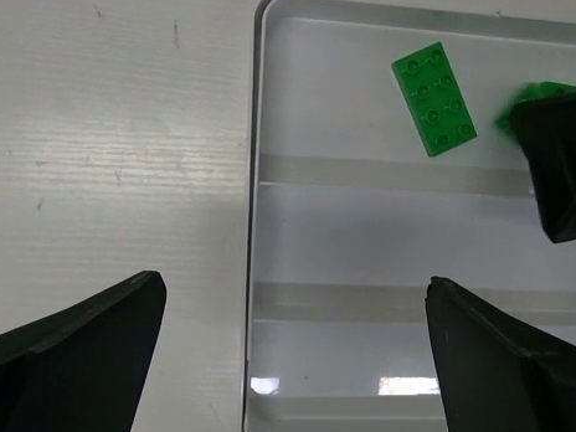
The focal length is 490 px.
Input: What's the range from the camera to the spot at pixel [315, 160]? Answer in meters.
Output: 0.308 m.
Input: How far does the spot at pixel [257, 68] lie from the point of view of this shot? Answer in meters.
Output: 0.266 m.
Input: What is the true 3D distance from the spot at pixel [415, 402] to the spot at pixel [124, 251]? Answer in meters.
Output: 0.219 m.
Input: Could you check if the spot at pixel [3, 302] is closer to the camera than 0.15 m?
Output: No.
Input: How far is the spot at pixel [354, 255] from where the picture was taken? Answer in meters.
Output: 0.315 m.
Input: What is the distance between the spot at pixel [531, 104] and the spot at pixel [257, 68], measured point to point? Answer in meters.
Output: 0.140 m.
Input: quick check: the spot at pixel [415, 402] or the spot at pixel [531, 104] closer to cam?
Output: The spot at pixel [531, 104].
